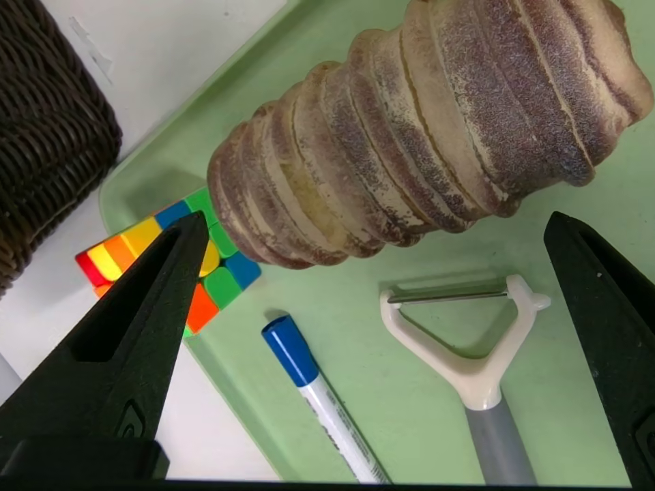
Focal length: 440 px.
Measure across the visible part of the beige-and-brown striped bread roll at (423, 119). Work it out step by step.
Actual span: about 13.8 cm
Edge pixels: (209, 189), (632, 52)
Span in pixels = sqrt((632 - 209)^2 + (189 - 52)^2) = 445 px
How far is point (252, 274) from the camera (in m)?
0.234
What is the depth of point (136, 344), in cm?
7.7
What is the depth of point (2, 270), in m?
0.173
